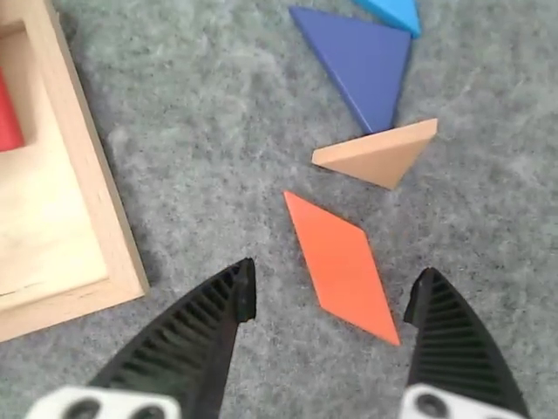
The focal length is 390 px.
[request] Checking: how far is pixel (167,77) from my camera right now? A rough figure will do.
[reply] About 16 centimeters.
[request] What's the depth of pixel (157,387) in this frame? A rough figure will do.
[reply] About 8 centimeters.
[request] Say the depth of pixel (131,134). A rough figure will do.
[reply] About 16 centimeters.
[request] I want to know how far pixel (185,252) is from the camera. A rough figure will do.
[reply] About 16 centimeters.
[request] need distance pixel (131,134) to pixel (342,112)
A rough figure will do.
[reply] About 8 centimeters.
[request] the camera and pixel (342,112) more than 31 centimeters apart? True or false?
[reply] False.
